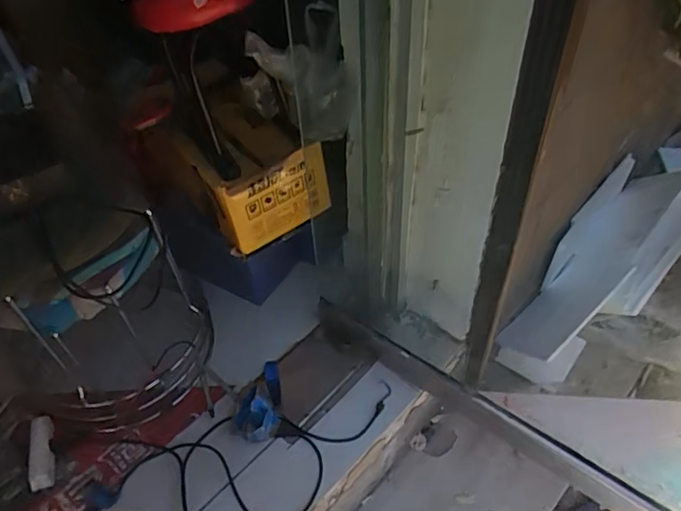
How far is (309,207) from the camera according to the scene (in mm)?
998

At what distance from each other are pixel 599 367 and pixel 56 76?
4.847 feet

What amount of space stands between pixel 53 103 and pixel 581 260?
133.7 cm

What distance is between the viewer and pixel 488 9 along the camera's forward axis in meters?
0.695

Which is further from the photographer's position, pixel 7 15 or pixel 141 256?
pixel 7 15

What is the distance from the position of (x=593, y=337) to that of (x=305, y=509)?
27.84 inches

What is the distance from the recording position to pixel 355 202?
1.100 metres

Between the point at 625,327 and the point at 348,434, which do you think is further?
the point at 625,327

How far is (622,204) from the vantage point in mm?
1280

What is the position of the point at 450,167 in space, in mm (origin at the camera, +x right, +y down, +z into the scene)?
(169, -134, 833)

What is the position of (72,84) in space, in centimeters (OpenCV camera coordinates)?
(-63.9, -40.5, 132.5)

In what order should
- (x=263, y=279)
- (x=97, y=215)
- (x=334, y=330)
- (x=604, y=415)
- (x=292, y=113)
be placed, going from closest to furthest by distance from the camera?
(x=604, y=415) → (x=97, y=215) → (x=292, y=113) → (x=334, y=330) → (x=263, y=279)

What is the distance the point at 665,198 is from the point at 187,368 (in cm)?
108.4

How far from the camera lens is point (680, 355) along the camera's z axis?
1082 millimetres

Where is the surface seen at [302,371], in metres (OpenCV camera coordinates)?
(-0.073, 0.226, 1.045)

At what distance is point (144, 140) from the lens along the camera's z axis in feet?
3.177

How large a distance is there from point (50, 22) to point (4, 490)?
108.3 centimetres

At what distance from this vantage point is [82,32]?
4.242 feet

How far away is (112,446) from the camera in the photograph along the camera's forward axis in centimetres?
94.9

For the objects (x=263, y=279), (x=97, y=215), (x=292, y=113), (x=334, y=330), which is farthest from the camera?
(x=263, y=279)

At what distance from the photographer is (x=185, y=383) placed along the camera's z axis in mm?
1013

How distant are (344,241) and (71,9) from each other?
854 millimetres

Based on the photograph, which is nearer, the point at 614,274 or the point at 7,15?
the point at 614,274
